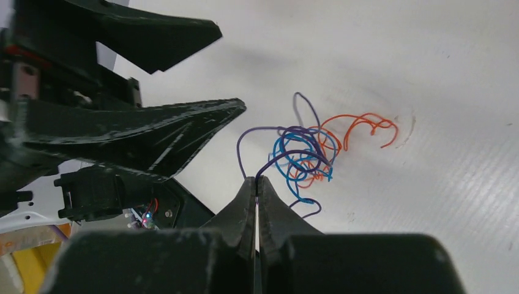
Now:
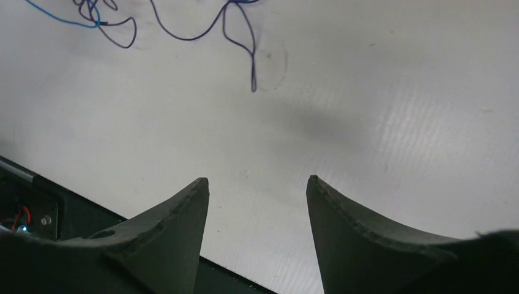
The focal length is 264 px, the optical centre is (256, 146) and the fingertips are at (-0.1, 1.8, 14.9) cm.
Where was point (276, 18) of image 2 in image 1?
[410, 88]
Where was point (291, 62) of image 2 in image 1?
[416, 125]
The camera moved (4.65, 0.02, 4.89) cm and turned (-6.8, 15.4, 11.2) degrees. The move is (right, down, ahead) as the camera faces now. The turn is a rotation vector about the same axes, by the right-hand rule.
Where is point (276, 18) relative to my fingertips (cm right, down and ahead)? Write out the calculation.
Match in image 1: (410, 88)
Lens distortion: small
Corrected for the turn = (410, 88) rotated by (6.8, -15.4, -11.2) degrees = (315, 41)
Disparity in x = 315 - 276 = 39 px
Pixels from centre = 315 - 256 = 59 px
Depth = (focal length × move right - pixels from centre × move ahead) / disparity = (264 × 4.65 - 59 × 4.89) / 39 = (1227.6 - 288.51) / 39 = 939.09 / 39 = 24.1 cm
Right of the camera = (x - centre x) × depth / focal length = (276 - 256) × 24.1 / 264 = 1.8 cm
Down from the camera = (y - centre y) × depth / focal length = (18 - 146) × 24.1 / 264 = -11.7 cm
Offset = (right, down, depth) - fingertips = (1.8, -11.7, 24.1) - (-0.1, 1.8, 14.9) = (1.9, -13.5, 9.2) cm
If I closed now, would that point be between the fingertips? no
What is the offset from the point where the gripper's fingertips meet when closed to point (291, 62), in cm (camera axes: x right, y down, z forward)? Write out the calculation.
Match in image 1: (416, 125)
Lens distortion: too large to triangulate
Estimated depth ≈ 23.4 cm
Right of the camera = (x - centre x) × depth / focal length = (291 - 256) × 23.4 / 264 = 3.1 cm
Down from the camera = (y - centre y) × depth / focal length = (62 - 146) × 23.4 / 264 = -7.4 cm
Offset = (right, down, depth) - fingertips = (3.1, -7.4, 23.4) - (-0.1, 1.8, 14.9) = (3.2, -9.2, 8.5) cm
If I closed now, would that point be between the fingertips? no
